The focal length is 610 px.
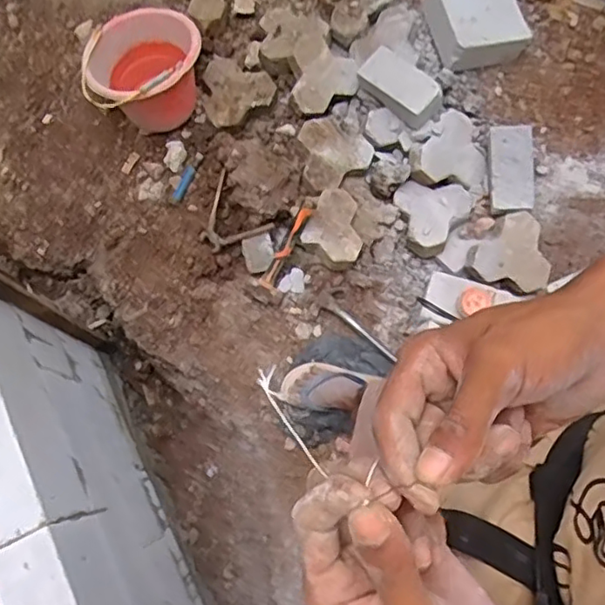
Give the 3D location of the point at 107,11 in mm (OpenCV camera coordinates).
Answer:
(-597, -891, 1871)

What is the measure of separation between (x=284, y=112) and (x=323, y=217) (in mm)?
355

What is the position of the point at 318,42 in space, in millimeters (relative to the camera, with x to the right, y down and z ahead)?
(42, -680, 1595)

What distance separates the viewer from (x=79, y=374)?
1372 millimetres

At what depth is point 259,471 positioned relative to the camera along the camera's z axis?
1.498 metres

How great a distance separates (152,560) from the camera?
4.127 feet

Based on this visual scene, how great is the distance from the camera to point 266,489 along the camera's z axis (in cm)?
146.0

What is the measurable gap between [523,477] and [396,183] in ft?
3.971

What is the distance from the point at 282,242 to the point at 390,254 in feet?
0.881

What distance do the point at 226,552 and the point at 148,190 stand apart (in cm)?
93.6

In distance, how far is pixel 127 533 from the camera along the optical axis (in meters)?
1.197

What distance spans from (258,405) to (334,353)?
22.5 cm

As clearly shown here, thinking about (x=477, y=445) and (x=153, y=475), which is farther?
(x=153, y=475)

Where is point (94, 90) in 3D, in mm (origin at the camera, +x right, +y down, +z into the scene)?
(-558, -570, 1640)

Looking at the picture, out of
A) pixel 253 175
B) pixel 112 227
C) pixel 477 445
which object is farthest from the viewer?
pixel 112 227

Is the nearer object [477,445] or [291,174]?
[477,445]

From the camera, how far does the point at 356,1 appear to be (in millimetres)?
1597

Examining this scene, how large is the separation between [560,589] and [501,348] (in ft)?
0.608

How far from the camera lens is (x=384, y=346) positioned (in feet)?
4.818

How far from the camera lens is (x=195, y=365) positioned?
151.7cm

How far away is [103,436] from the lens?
136.0 cm

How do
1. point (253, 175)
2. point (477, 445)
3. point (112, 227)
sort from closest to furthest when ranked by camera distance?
point (477, 445) → point (253, 175) → point (112, 227)
